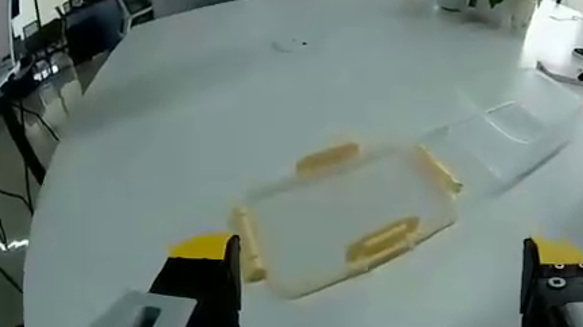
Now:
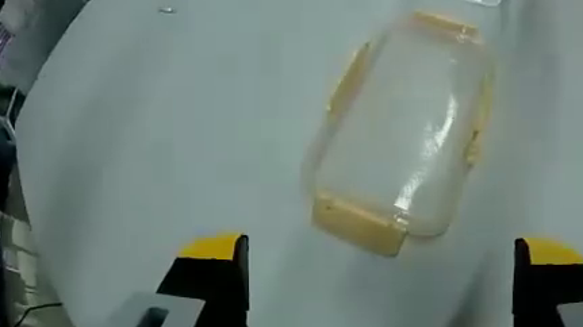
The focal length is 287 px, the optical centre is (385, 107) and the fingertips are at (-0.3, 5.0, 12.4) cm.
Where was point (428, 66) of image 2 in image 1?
[394, 189]
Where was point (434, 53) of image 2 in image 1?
[409, 184]
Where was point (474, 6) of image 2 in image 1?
[483, 170]
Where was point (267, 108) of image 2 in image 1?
[270, 146]
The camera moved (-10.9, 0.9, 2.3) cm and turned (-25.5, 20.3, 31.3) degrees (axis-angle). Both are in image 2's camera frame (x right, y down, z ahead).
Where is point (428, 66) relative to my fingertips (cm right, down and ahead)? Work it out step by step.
Same point in image 1: (394, 189)
Lens distortion: small
Without the rotation = (394, 189) rotated by (25.5, -20.3, -31.3) degrees = (301, 76)
Shift in x = 301 - 428 = -127 px
Pixels from centre = 301 - 385 = -84 px
Depth = (focal length * move right - pixels from centre * move ahead) / shift = (287 * (-10.9) - (-84) * 2.3) / (-127) = (-3128.3 - (-193.2)) / (-127) = -2935.1 / (-127) = 23.1 cm
Right of the camera = (x - centre x) * depth / focal length = (428 - 385) * 23.1 / 287 = 3.5 cm
Down from the camera = (y - centre y) * depth / focal length = (66 - 107) * 23.1 / 287 = -3.3 cm
From the fingertips = (right, down, depth) - fingertips = (3.5, -3.3, 23.1) - (-0.3, 5.0, 12.4) = (3.8, -8.3, 10.7) cm
Would the fingertips close on that exact spot? no
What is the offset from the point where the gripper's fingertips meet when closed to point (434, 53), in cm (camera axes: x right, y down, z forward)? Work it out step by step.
Same point in image 1: (409, 184)
Lens distortion: small
Without the rotation = (409, 184) rotated by (25.5, -20.3, -31.3) degrees = (311, 64)
Shift in x = 311 - 434 = -123 px
Pixels from centre = 311 - 385 = -74 px
Depth = (focal length * move right - pixels from centre * move ahead) / shift = (287 * (-10.9) - (-74) * 2.3) / (-123) = (-3128.3 - (-170.2)) / (-123) = -2958.1 / (-123) = 24.0 cm
Right of the camera: about 4.3 cm
Down from the camera: about -4.7 cm
From the fingertips = (right, down, depth) - fingertips = (4.3, -4.7, 24.0) - (-0.3, 5.0, 12.4) = (4.6, -9.7, 11.6) cm
Would the fingertips close on that exact spot? no
